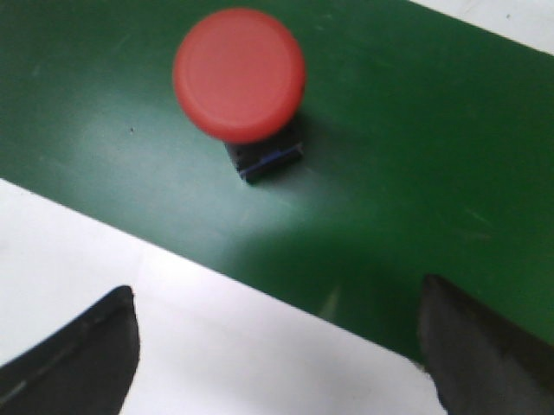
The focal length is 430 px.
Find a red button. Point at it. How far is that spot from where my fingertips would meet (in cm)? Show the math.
Where the fingertips would meet: pixel (285, 314), depth ≈ 11.7 cm
Red button: pixel (239, 71), depth ≈ 11.0 cm
Forward = object depth − fingertip depth = 11.0 − 11.7 = -0.7 cm
Right of the fingertips ≈ -1.2 cm
Down from the fingertips ≈ -6.4 cm
Straight-line distance = √(forward² + right² + down²) = √((-0.7)² + (-1.2)² + (-6.4)²) = 6.5 cm
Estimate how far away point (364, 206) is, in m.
0.191
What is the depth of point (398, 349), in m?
0.184
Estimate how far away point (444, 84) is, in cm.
19.5
